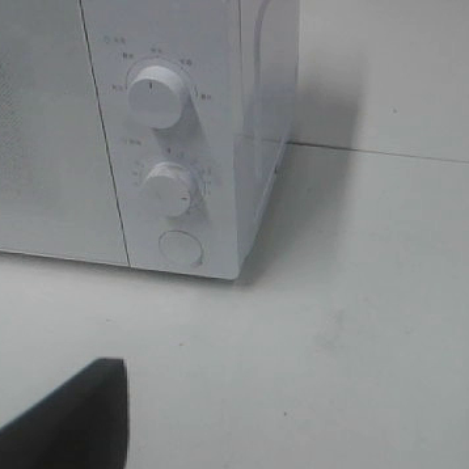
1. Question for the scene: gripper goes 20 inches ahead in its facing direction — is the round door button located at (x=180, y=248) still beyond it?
No
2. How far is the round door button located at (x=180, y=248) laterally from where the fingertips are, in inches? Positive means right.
-4.0
